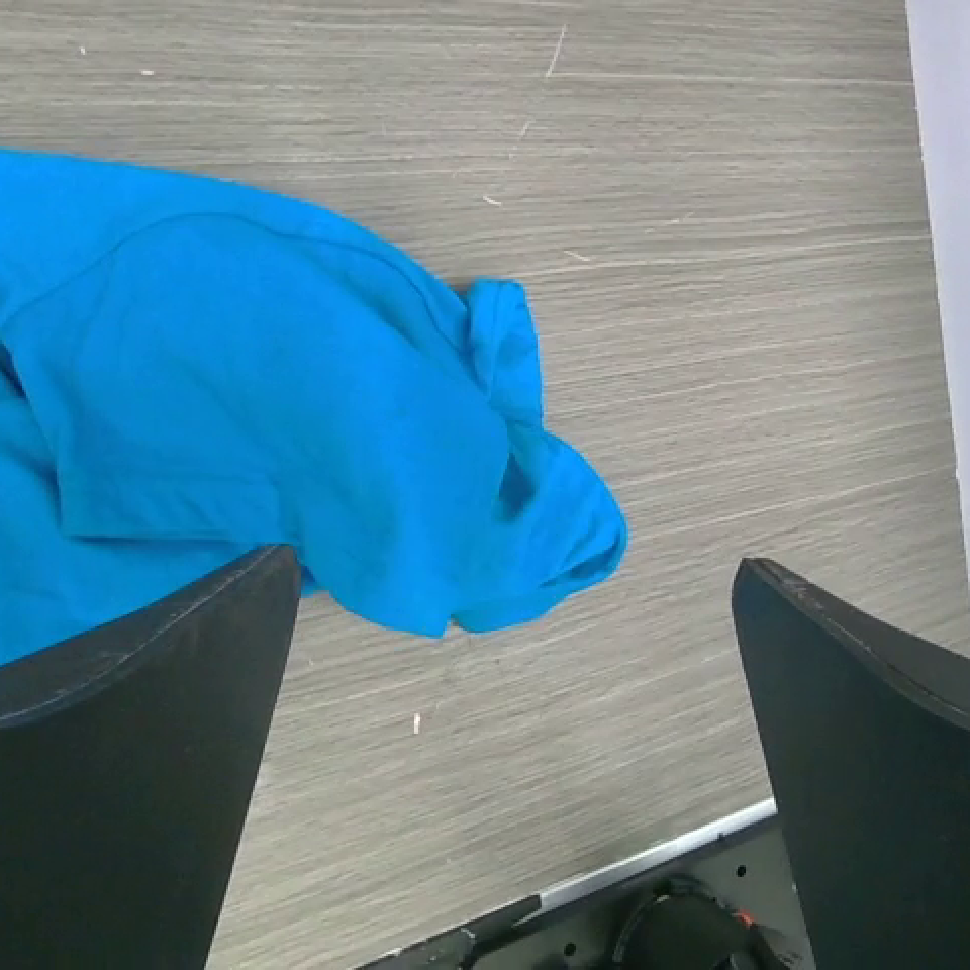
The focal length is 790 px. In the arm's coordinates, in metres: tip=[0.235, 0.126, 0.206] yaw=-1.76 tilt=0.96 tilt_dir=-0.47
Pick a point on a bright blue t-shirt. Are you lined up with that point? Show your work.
Bright blue t-shirt: pixel (148, 374)
Spot straight below the gripper: (361, 542)
Gap right in the picture ≈ -0.074 m
Gap up in the picture ≈ 0.058 m
Picture right, in the arm's axes = (cos(yaw), sin(yaw)) = (cos(-1.76), sin(-1.76)) = (-0.188, -0.982)
Picture up, in the arm's axes = (-sin(yaw), cos(yaw)) = (0.982, -0.188)
Move = gap right · picture right + gap up · picture up = -0.074 · (-0.188, -0.982) + 0.058 · (0.982, -0.188) = (0.071, 0.062) m
New position = tip + move = (0.235, 0.126) + (0.071, 0.062) = (0.306, 0.188) m
Length of the move = √(0.071² + 0.062²) = 0.094 m
Lined up (within 0.02 m)? 0.094 ≥ 0.02, so no
